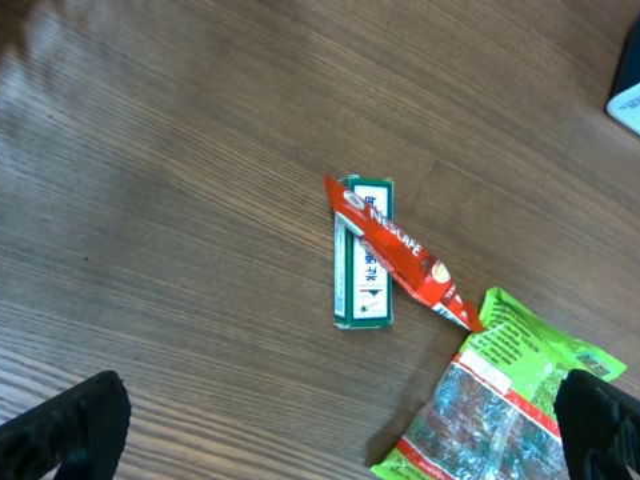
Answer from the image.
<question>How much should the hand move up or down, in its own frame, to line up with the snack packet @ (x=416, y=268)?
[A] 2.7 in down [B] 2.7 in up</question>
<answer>A</answer>
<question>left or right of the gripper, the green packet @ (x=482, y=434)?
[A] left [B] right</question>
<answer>B</answer>
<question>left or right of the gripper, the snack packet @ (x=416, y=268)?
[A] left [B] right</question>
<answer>B</answer>
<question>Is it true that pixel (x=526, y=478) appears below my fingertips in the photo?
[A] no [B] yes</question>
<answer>B</answer>
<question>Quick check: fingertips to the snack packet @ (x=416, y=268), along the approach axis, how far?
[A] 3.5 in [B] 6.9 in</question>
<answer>B</answer>
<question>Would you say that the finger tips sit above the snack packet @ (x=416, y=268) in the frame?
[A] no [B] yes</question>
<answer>A</answer>
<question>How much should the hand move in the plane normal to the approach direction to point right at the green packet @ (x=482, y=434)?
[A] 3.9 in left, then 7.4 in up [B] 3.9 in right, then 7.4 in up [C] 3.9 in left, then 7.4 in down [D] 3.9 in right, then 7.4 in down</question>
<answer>D</answer>
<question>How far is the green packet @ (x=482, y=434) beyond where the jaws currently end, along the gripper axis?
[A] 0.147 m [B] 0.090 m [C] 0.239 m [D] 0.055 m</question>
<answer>A</answer>
